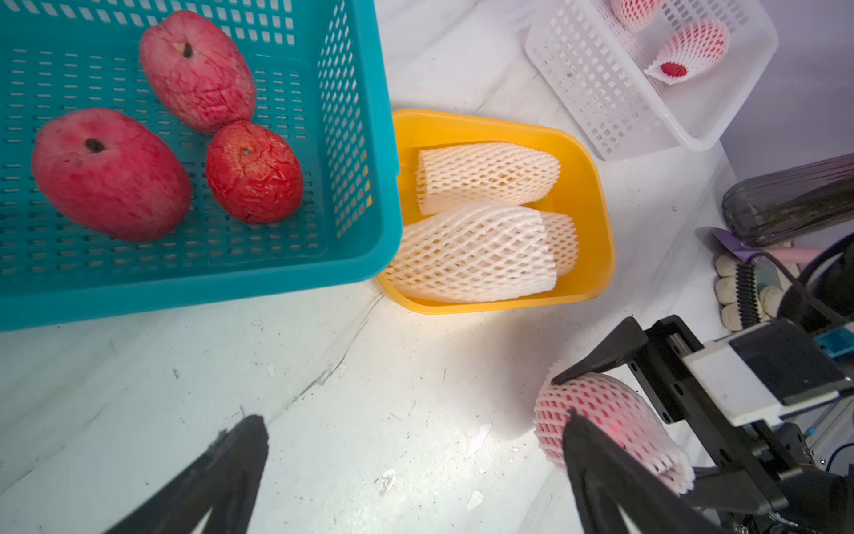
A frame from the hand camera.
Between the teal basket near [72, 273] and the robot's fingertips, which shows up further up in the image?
the teal basket near [72, 273]
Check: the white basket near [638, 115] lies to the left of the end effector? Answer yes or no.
no
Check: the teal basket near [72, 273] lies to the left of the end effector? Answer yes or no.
yes
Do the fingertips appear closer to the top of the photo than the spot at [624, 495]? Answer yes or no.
yes
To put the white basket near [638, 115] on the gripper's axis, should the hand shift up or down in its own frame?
up
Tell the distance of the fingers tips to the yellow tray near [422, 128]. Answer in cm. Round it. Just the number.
24
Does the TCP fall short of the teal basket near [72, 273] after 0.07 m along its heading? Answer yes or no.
yes
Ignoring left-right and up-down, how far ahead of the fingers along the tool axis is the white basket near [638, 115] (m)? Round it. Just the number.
0.29
